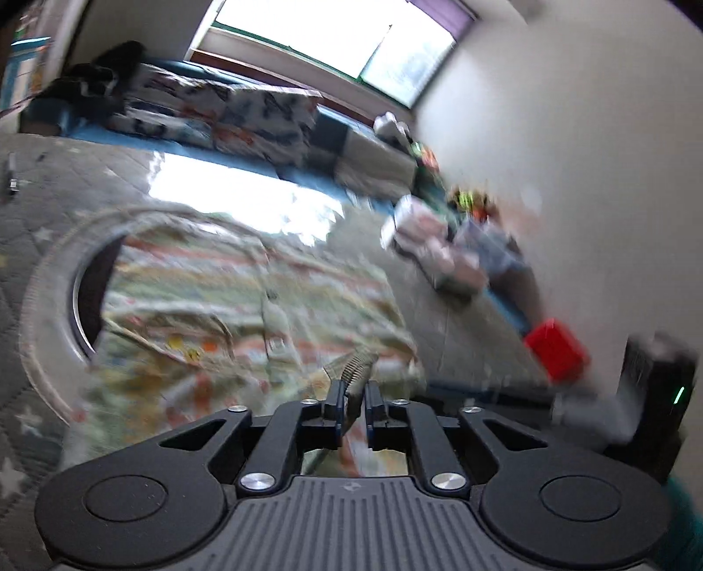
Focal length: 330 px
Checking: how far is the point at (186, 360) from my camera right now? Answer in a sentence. Seen from the camera, the point at (186, 360) lies at a depth of 22.6 centimeters.
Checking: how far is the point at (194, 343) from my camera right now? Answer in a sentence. Seen from the camera, the point at (194, 343) lies at a depth of 24.2 centimeters.
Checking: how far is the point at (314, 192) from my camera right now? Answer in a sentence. Seen from the camera, the point at (314, 192) lies at a depth of 63.4 centimeters.
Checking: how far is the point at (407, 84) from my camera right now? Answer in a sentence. Seen from the camera, the point at (407, 84) lies at a depth of 259.3 centimeters.
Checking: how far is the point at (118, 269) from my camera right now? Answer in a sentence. Seen from the camera, the point at (118, 269) lies at a depth of 24.6 centimeters.
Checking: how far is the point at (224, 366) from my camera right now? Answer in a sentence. Seen from the camera, the point at (224, 366) lies at a depth of 24.2 centimeters.
